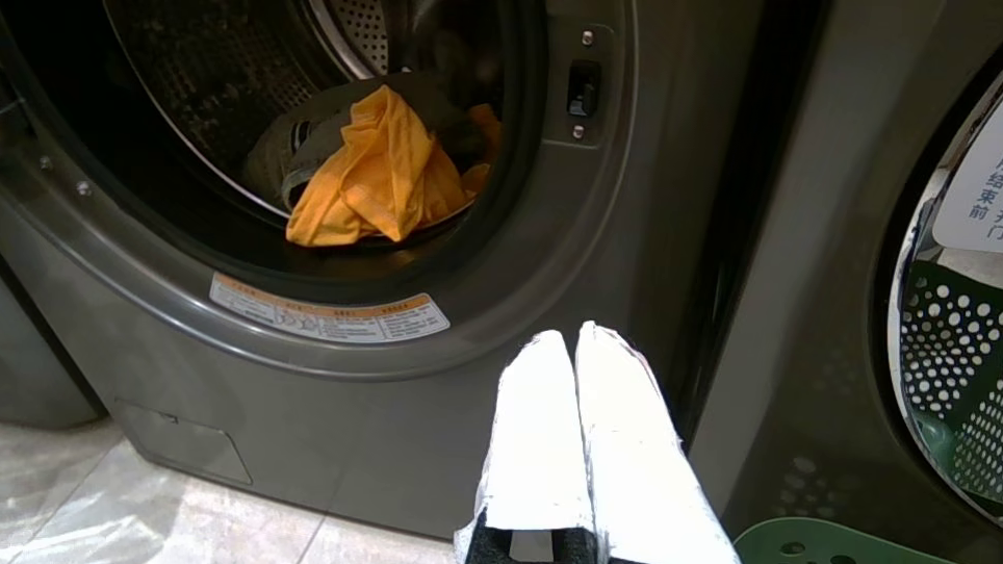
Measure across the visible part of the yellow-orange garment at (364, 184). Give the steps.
Real size ~ 17.0 cm
Endpoints: (286, 235), (435, 138)
Size in the image = sqrt((435 - 286)**2 + (235 - 138)**2) = 178 px
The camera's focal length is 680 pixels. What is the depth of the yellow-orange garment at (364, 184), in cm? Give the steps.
Depth = focal length * real size / size in the image = 680 * 17.0 / 178 = 64.9 cm
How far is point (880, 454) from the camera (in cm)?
51.7
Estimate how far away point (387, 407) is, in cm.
66.7
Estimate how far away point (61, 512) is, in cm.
86.5
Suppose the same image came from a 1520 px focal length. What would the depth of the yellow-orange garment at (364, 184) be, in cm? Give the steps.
Depth = focal length * real size / size in the image = 1520 * 17.0 / 178 = 145.2 cm
